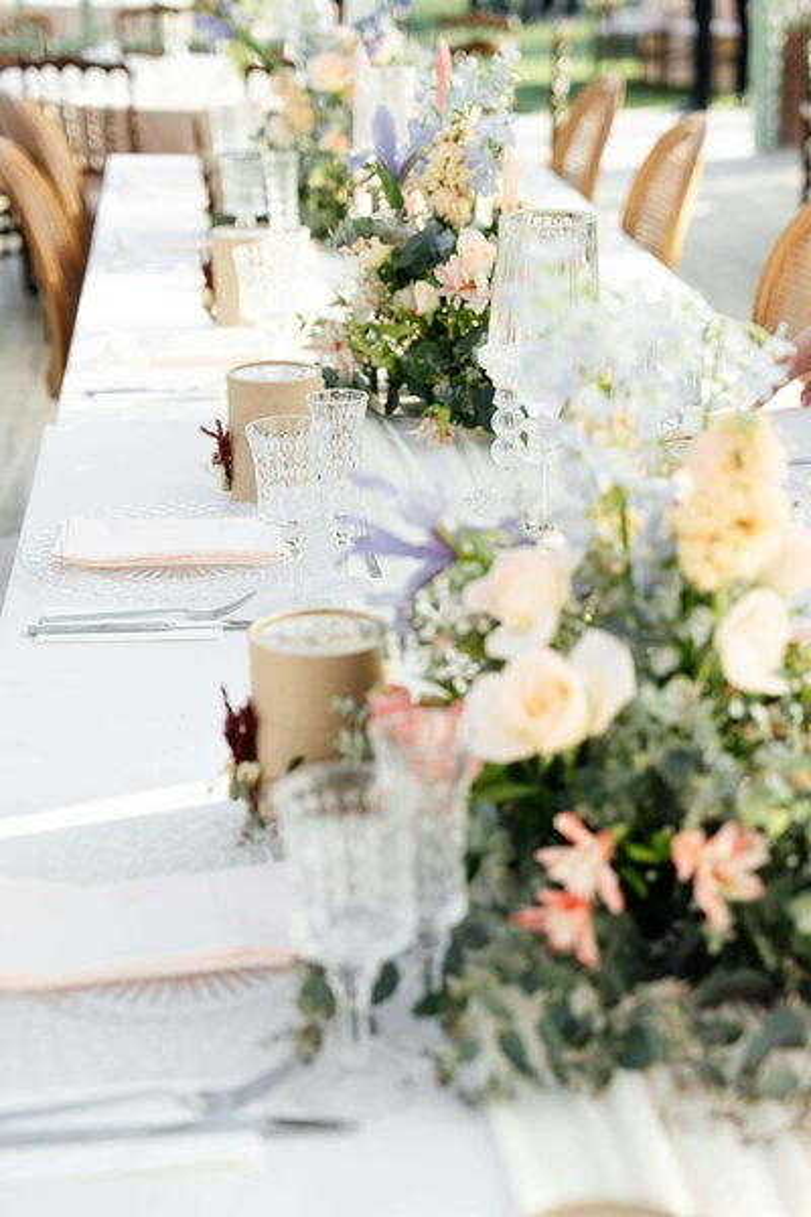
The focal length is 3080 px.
For the clear charger plate at (146, 577) versus the point at (74, 895), the deeper object is the clear charger plate at (146, 577).
From where the picture was taken, the silver fork at (149, 613) is about 3.10 m away.
The silver knife at (128, 627) lies at roughly 3.06 m from the camera.
Relative to the camera, the blush pink napkin at (167, 542) sits at a depth of 3.28 m.
